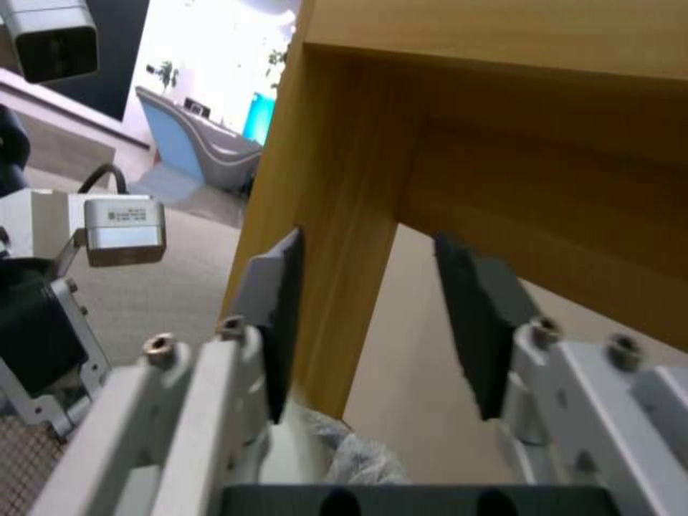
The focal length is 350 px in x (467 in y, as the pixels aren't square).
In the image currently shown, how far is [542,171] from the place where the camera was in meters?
0.615

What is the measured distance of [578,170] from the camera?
1.907 ft

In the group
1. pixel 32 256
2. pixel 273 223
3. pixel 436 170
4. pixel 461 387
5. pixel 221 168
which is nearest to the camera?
pixel 32 256

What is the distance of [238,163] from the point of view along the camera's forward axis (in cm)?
547.3

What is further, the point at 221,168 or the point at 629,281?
the point at 221,168

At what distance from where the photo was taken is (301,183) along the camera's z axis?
0.546m

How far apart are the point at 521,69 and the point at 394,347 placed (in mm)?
858

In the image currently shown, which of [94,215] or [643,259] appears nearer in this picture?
[94,215]

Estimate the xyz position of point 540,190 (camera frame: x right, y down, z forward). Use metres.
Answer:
(0.348, -0.086, 0.616)

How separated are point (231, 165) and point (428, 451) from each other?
5.079 meters

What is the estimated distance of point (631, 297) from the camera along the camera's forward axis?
52.8cm

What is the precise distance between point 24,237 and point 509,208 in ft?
2.193

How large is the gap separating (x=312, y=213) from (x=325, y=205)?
0.030 meters

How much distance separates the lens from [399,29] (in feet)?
1.332

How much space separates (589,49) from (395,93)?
39.8cm

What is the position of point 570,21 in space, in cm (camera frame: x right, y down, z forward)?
(19.5, -15.3, 30.0)

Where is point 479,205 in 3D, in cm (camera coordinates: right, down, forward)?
(26.3, -7.4, 68.1)

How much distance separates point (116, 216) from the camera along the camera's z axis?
0.636 feet

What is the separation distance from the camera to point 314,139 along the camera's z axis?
0.544 metres

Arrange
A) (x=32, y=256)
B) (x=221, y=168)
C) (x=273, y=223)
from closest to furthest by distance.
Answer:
(x=32, y=256) → (x=273, y=223) → (x=221, y=168)

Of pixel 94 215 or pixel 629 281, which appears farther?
pixel 629 281

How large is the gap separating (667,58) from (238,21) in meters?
6.052

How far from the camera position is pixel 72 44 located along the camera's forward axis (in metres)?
0.205
